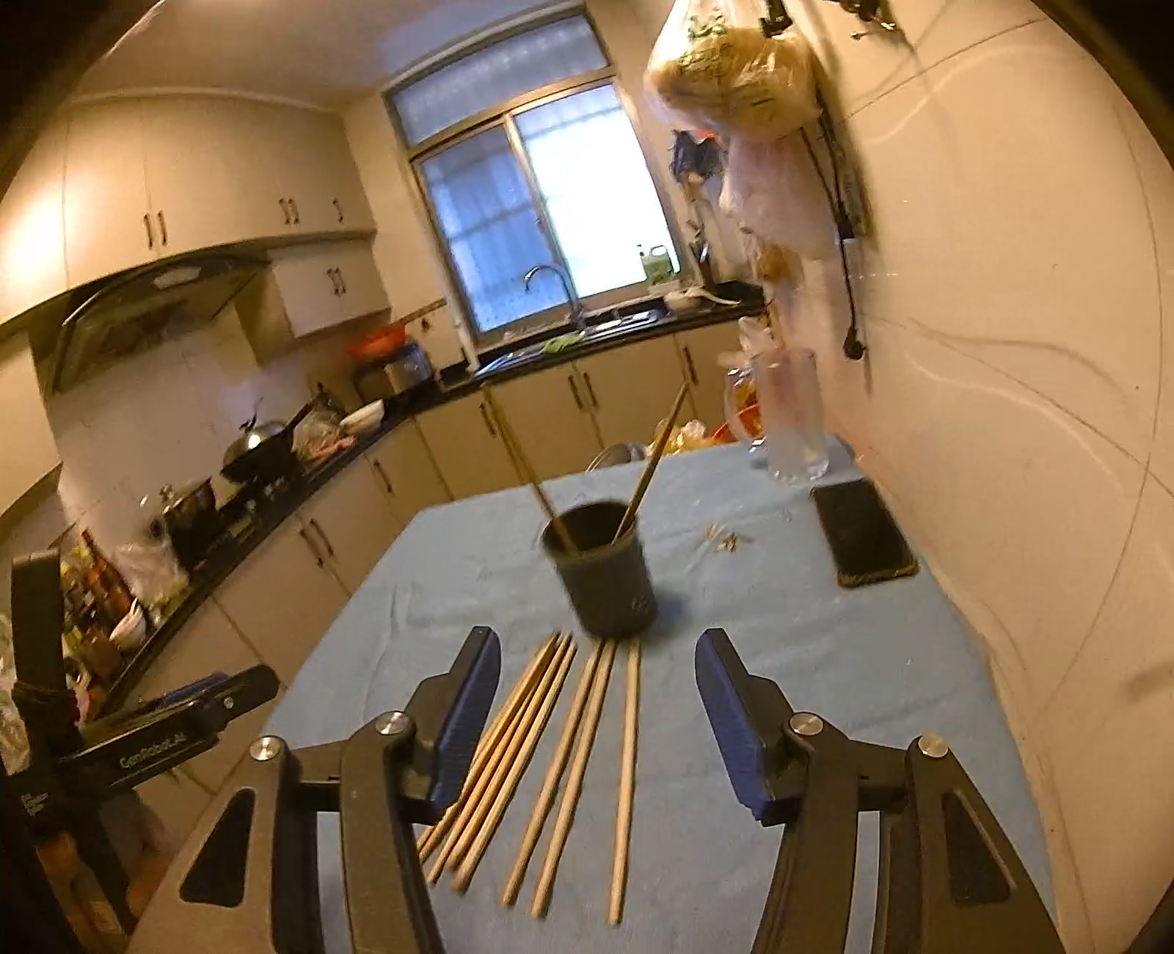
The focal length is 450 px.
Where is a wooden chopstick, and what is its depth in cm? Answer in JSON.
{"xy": [633, 643], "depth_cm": 37.2}
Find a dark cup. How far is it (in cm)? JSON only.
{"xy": [609, 588], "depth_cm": 35.6}
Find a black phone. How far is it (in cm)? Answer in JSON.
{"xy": [870, 551], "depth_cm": 36.0}
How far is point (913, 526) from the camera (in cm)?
57.0
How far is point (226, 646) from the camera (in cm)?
79.6
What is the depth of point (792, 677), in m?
0.293
